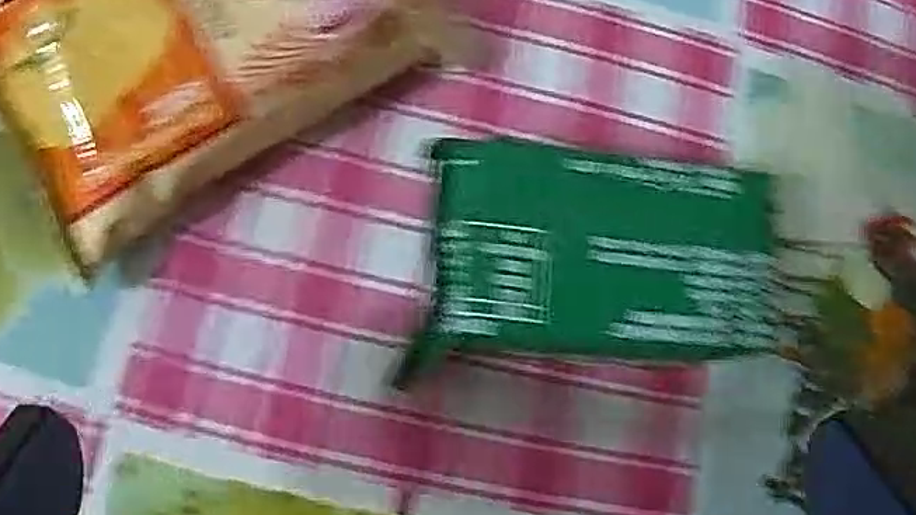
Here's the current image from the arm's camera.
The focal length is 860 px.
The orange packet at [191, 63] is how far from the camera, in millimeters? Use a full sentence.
From the lens, the orange packet at [191, 63] is about 162 millimeters away.
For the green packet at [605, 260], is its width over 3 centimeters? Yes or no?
Yes.
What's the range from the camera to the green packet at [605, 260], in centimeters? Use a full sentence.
Measured from the camera, the green packet at [605, 260] is 16.3 centimeters away.
